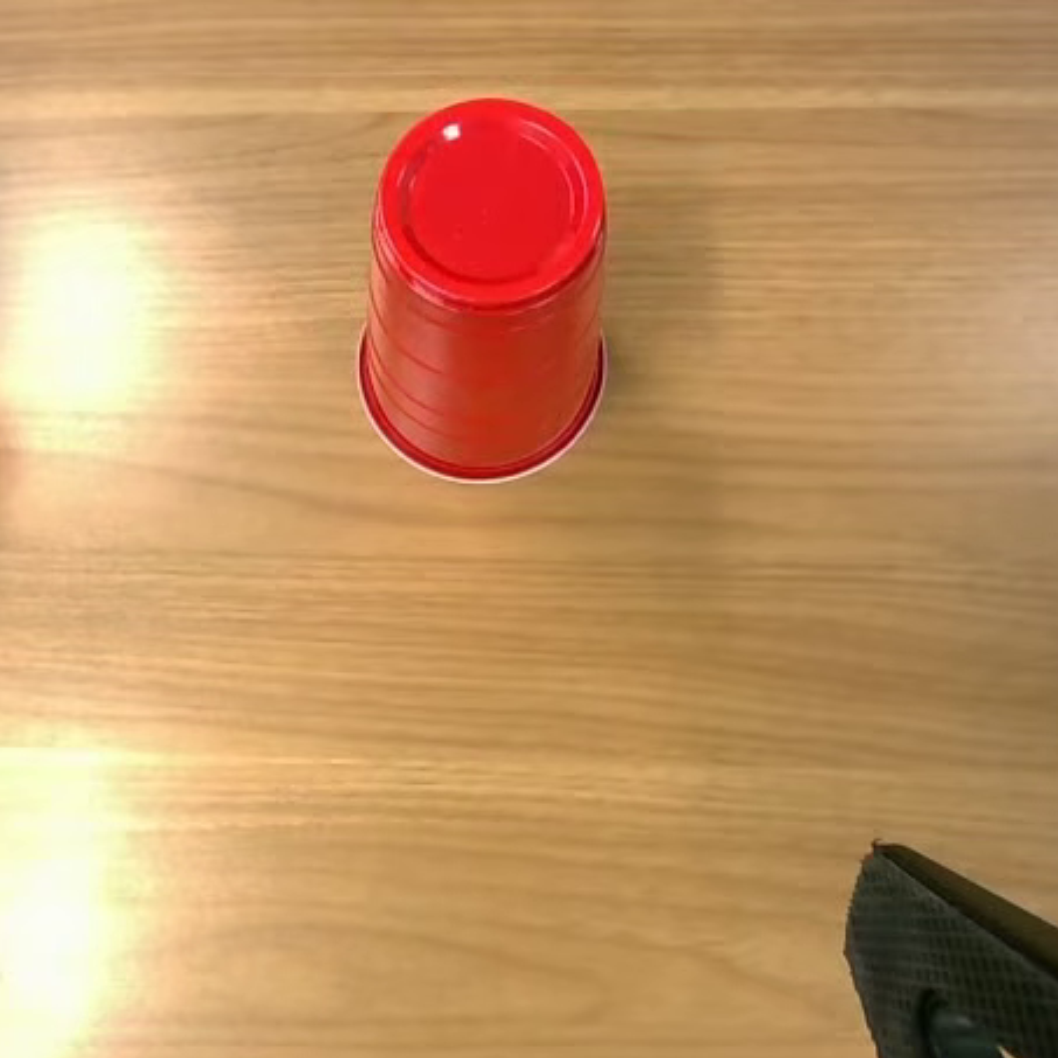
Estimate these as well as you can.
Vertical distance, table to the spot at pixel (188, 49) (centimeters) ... 0.0
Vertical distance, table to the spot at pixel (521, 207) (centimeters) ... 11.3
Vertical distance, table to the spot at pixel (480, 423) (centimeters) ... 4.5
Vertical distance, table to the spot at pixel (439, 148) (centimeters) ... 11.3
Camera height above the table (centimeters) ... 33.8
